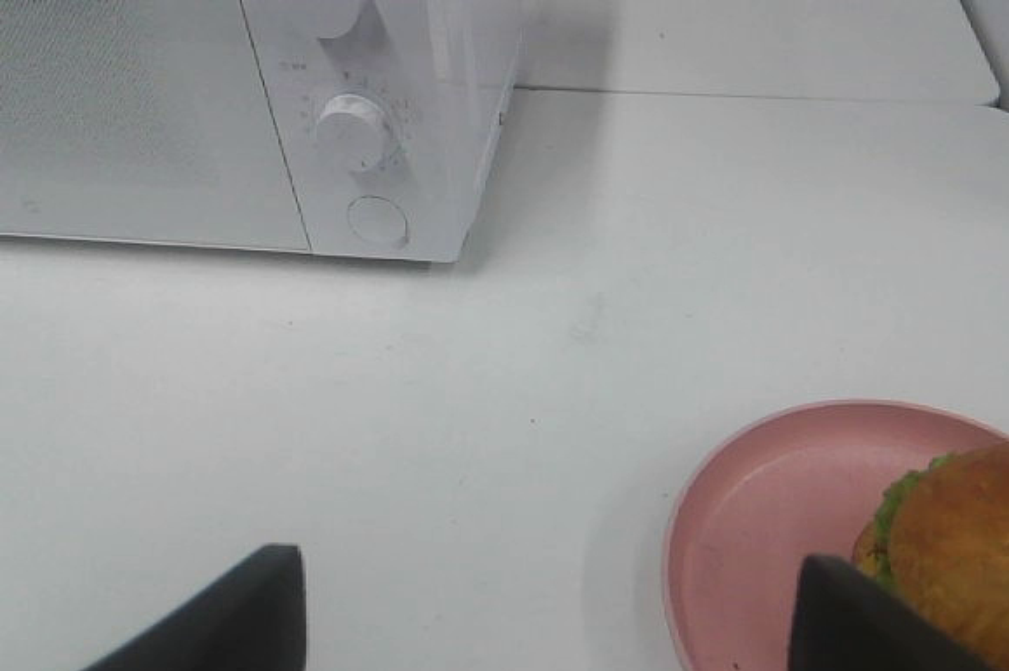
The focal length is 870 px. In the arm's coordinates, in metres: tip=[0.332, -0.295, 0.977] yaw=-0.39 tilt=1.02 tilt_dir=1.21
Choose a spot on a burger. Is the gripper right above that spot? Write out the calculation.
Burger: pixel (1001, 565)
Spot straight below the gripper: below the picture
Error right in the picture: about 0.146 m
Error up in the picture: about 0.083 m
Picture right, in the arm's axes = (cos(yaw), sin(yaw)) = (cos(-0.39), sin(-0.39)) = (0.925, -0.380)
Picture up, in the arm's axes = (-sin(yaw), cos(yaw)) = (0.380, 0.925)
Move = error right * picture right + error up * picture up = 0.146 * (0.925, -0.380) + 0.083 * (0.380, 0.925) = (0.167, 0.021) m
Goal = tip + move = (0.332, -0.295) + (0.167, 0.021) = (0.499, -0.274) m
Distance to move = sqrt(0.167^2 + 0.021^2) = 0.168 m
Lined up (within 0.02 m)? 0.168 >= 0.02, so no
